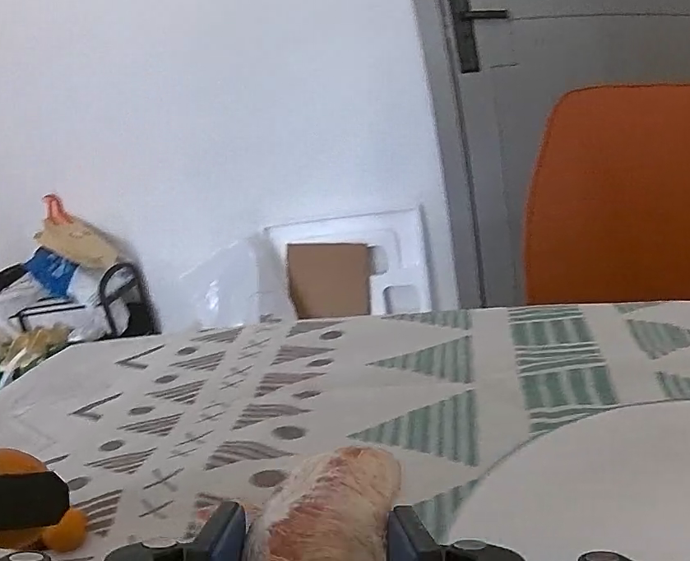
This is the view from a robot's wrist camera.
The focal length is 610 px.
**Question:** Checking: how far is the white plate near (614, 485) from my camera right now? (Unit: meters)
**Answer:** 0.23 m

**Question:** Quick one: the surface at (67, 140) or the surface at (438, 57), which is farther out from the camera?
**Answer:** the surface at (67, 140)

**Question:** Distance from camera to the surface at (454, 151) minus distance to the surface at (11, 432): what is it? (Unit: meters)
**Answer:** 1.16 m

